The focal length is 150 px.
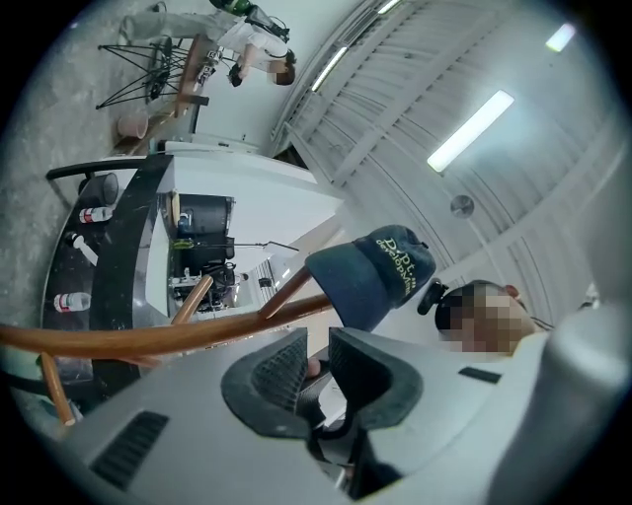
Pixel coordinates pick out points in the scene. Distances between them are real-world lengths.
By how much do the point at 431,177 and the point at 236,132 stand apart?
5.248 m

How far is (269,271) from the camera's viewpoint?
320.46 inches

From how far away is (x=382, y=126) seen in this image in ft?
5.498

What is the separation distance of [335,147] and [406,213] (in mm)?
1932

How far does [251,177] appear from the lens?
1.284 meters

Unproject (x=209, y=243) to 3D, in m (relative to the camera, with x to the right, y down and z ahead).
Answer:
(-1.459, -0.163, 1.742)

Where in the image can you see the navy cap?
(374,279)

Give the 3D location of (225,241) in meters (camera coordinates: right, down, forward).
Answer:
(-1.342, -0.203, 1.946)

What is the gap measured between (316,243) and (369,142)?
554.7 cm

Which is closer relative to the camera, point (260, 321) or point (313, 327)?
point (260, 321)

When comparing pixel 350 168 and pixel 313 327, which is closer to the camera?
pixel 350 168

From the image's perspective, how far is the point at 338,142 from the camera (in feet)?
8.047

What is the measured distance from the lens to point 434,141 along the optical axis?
1.278 m

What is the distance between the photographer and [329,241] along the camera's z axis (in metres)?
6.942

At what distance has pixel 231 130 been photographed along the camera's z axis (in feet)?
11.083

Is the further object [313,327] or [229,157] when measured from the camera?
[313,327]

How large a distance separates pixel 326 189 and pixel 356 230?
0.712 m

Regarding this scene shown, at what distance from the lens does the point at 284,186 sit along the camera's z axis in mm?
1534
